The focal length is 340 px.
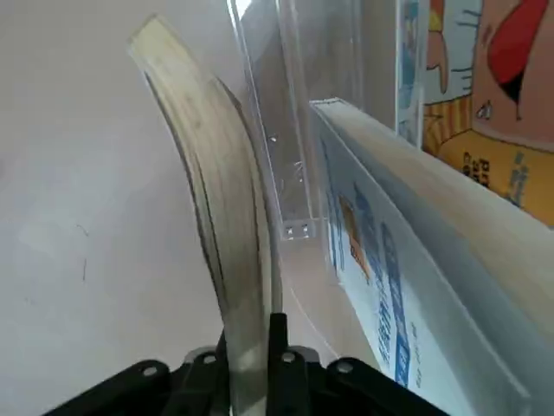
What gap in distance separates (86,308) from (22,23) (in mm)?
402

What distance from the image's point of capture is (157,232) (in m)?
0.447

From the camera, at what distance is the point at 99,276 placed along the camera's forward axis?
494mm

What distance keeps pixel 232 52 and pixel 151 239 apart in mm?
265

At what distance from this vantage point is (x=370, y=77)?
0.330 m

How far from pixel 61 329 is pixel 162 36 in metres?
0.624

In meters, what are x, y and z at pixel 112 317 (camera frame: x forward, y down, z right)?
(0.542, 0.176, -0.270)

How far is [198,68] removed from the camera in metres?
0.107

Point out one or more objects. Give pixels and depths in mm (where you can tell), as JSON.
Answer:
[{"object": "book", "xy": [221, 225], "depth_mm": 107}, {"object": "clear long three-layer storage rack", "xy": [294, 129]}]

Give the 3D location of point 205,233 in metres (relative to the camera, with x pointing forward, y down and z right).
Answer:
(0.107, 0.008, -0.023)

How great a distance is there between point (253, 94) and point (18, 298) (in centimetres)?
49.6

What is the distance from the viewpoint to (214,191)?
0.105 meters

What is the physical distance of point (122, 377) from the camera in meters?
0.101

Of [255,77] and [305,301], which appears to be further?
[305,301]

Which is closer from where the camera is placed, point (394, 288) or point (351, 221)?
point (394, 288)

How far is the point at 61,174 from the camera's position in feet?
1.321

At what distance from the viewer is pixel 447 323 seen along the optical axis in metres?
0.128

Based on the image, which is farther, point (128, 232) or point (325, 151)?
point (128, 232)
